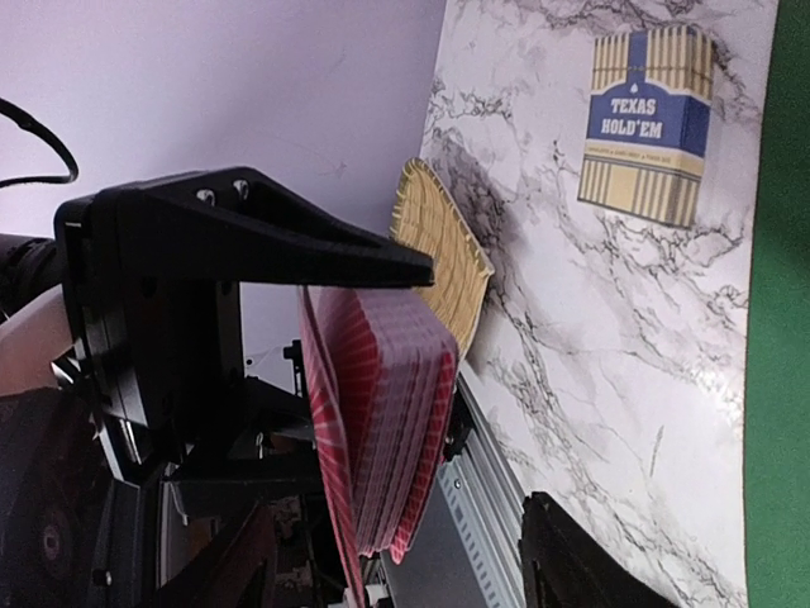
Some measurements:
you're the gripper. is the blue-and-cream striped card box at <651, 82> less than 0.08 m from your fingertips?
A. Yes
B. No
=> B
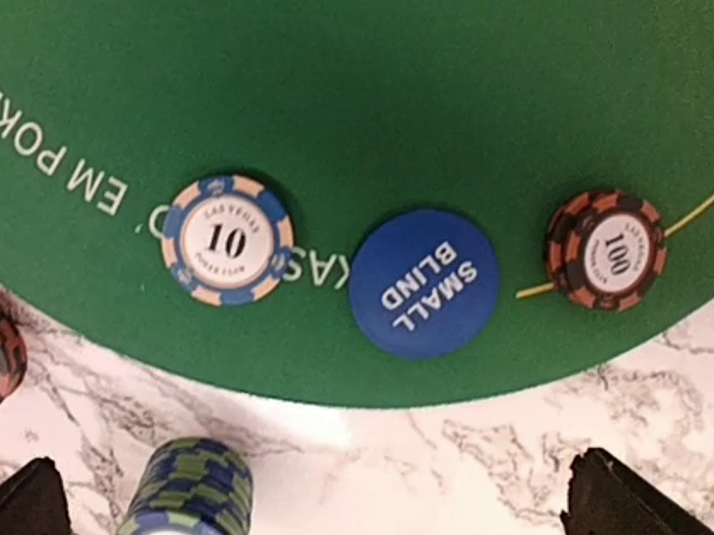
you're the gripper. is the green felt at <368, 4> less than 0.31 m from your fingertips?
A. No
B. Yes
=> B
